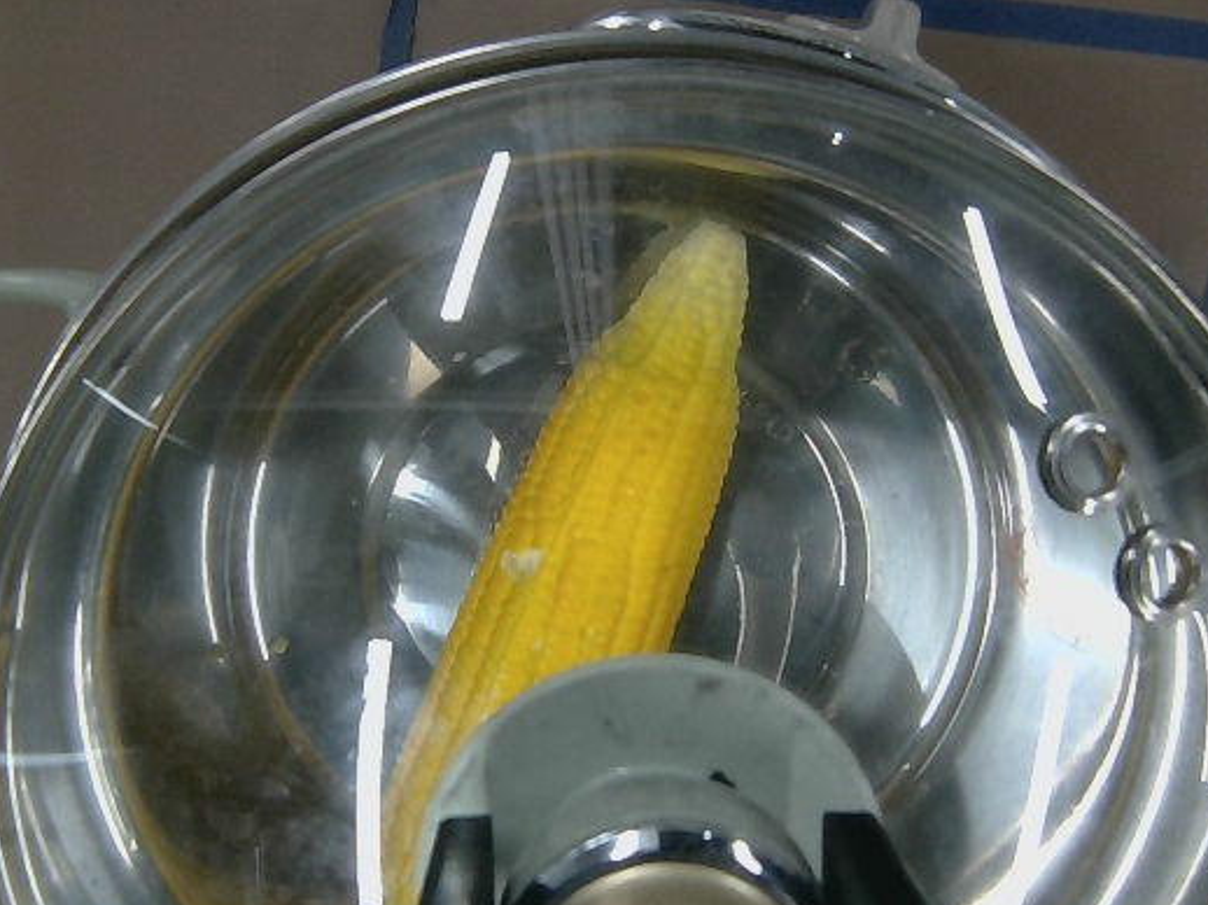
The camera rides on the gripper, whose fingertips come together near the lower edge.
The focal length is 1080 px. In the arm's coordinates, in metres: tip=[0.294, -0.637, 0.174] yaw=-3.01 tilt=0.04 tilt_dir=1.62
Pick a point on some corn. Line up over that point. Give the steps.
Corn: at (584, 574)
Going straight down, the gripper lands at: (656, 873)
Gap right in the image ≈ -0.010 m
Gap up in the image ≈ 0.026 m
Image right, in the arm's axes = (cos(yaw), sin(yaw)) = (cos(-3.01), sin(-3.01)) = (-0.991, -0.131)
Image up, in the arm's axes = (-sin(yaw), cos(yaw)) = (0.131, -0.991)
Move = gap right × image right + gap up × image up = -0.010 × (-0.991, -0.131) + 0.026 × (0.131, -0.991) = (0.013, -0.024) m
Target = tip + move = (0.294, -0.637) + (0.013, -0.024) = (0.307, -0.661) m
Length of the move = √(0.013² + (-0.024)²) = 0.027 m
Lined up already (within 0.02 m)? 0.027 ≥ 0.02, so no
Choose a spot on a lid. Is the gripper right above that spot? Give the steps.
Lid: at (1015, 530)
Going straight down, the gripper lands at: (656, 873)
Gap right in the image ≈ 0.089 m
Gap up in the image ≈ 0.032 m
Image right, in the arm's axes = (cos(yaw), sin(yaw)) = (cos(-3.01), sin(-3.01)) = (-0.991, -0.131)
Image up, in the arm's axes = (-sin(yaw), cos(yaw)) = (0.131, -0.991)
Move = gap right × image right + gap up × image up = 0.089 × (-0.991, -0.131) + 0.032 × (0.131, -0.991) = (-0.084, -0.043) m
Target = tip + move = (0.294, -0.637) + (-0.084, -0.043) = (0.210, -0.680) m
Length of the move = √((-0.084)² + (-0.043)²) = 0.094 m
Lined up (within 0.02 m)? 0.094 ≥ 0.02, so no
